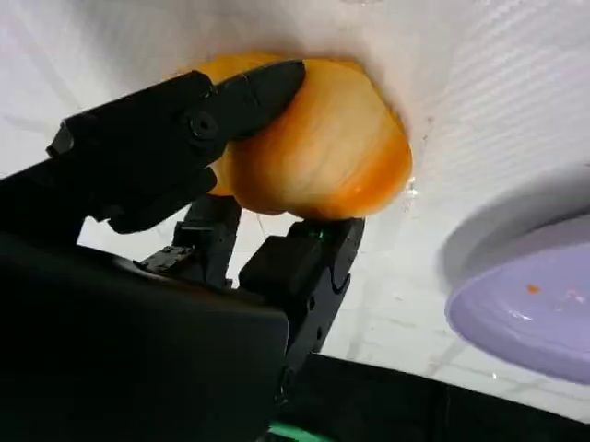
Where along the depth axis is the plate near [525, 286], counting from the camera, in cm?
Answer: 20.1 centimetres from the camera.
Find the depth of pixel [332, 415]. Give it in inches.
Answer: It's roughly 27.5 inches from the lens.
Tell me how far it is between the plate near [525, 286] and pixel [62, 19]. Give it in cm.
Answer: They're about 26.2 centimetres apart.
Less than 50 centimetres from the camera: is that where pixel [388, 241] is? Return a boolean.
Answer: true
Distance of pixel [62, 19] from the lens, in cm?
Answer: Close to 14.9 centimetres.
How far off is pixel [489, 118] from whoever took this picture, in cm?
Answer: Its depth is about 12.6 centimetres.
